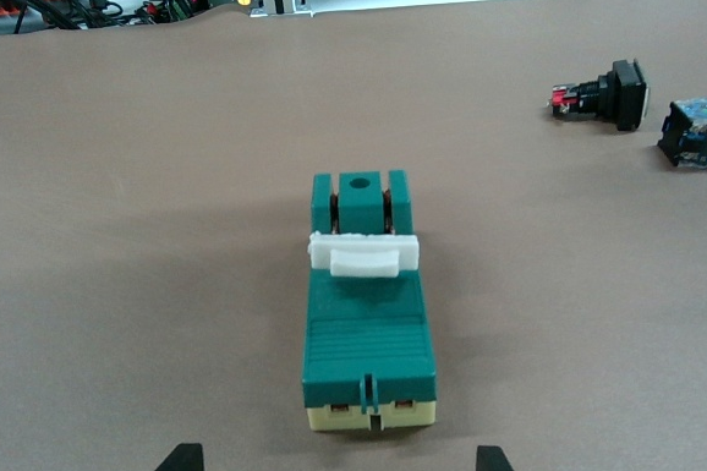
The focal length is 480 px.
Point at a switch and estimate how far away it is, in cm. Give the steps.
Position in the image: (368, 326)
Edges: (307, 302), (424, 299)
Apparent size = √((424 - 307)² + (302 - 299)²) = 117 px
True size ≈ 4.2 cm
Distance = focal length · true size / apparent size = 480 · 4.2 / 117 = 17.2 cm
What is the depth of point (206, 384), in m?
0.187
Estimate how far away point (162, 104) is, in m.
0.413
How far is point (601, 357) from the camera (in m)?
0.187
